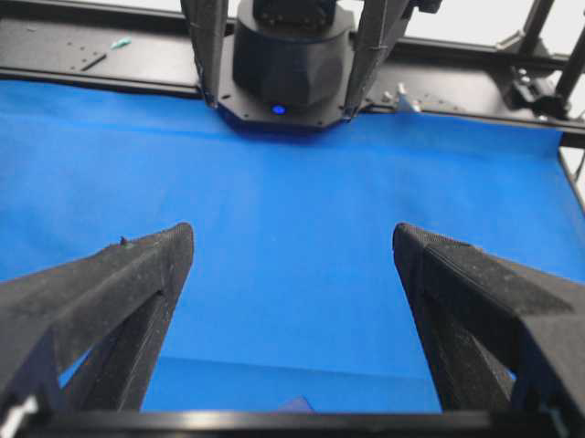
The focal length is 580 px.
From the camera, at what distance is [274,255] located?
51.3 cm

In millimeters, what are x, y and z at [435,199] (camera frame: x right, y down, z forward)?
(154, -16, 584)

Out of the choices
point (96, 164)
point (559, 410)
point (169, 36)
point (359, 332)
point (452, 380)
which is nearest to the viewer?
point (559, 410)

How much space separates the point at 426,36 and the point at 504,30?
12.7 cm

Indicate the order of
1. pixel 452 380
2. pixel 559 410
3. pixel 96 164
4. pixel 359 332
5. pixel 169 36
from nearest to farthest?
pixel 559 410, pixel 452 380, pixel 359 332, pixel 96 164, pixel 169 36

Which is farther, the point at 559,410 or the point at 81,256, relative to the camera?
the point at 81,256

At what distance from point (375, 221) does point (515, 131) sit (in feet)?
0.69

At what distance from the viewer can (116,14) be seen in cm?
77.2

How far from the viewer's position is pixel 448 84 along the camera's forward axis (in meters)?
0.74

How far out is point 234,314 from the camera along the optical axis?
1.529 ft

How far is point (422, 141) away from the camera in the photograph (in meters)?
0.64

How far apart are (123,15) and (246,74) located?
24.8 centimetres

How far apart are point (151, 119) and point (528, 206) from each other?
1.324 feet

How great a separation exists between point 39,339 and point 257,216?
455 millimetres

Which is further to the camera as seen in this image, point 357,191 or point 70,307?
point 357,191

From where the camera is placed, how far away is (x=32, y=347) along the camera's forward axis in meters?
0.09

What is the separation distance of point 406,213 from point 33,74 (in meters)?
0.43

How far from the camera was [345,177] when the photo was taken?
1.948 ft

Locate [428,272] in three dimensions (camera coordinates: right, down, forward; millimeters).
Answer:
(34, 13, 135)

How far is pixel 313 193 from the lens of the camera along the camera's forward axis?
1.879 feet

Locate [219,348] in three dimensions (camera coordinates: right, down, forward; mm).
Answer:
(-48, 101, 443)

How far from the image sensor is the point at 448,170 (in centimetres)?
61.8

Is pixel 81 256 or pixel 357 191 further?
pixel 357 191
